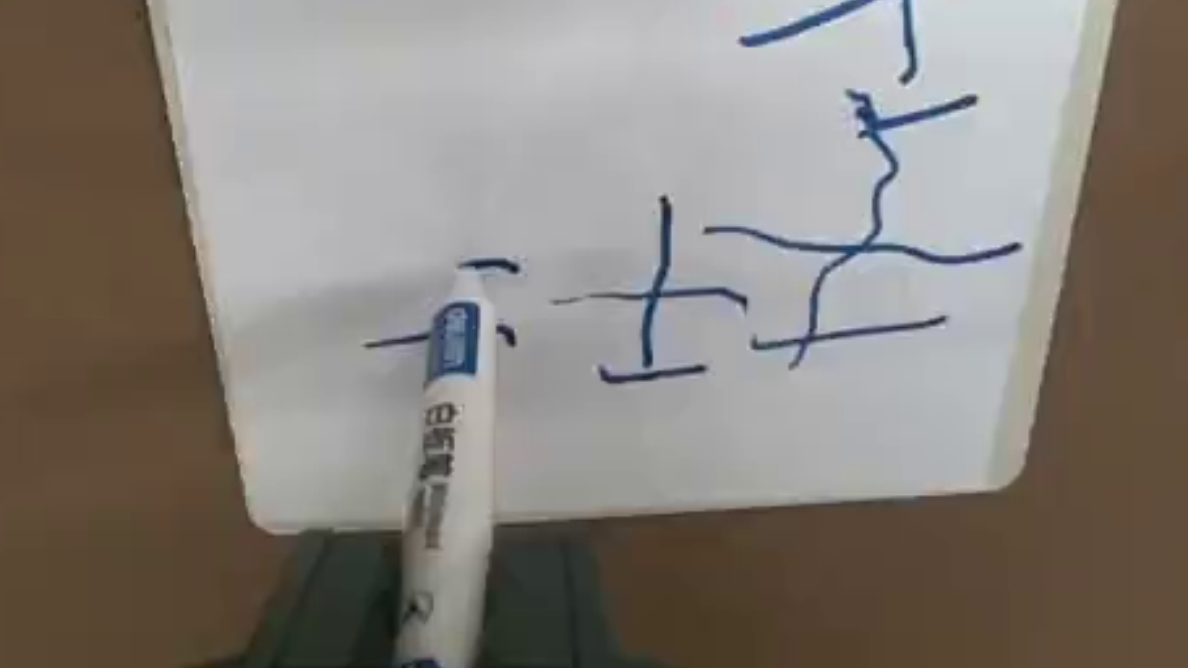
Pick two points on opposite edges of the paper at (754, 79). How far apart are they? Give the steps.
True size ~ 21.9 cm
Edge pixels: (168, 79), (1097, 79)
Size in the image = 1097 - 168 = 929 px
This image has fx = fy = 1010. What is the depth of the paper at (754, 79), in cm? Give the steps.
Depth = focal length * true size / size in the image = 1010 * 21.9 / 929 = 23.8 cm
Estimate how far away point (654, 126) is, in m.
0.240
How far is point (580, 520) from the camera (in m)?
0.291
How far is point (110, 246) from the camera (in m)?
0.252
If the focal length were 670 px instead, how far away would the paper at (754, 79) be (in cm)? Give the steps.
Depth = focal length * true size / size in the image = 670 * 21.9 / 929 = 15.8 cm
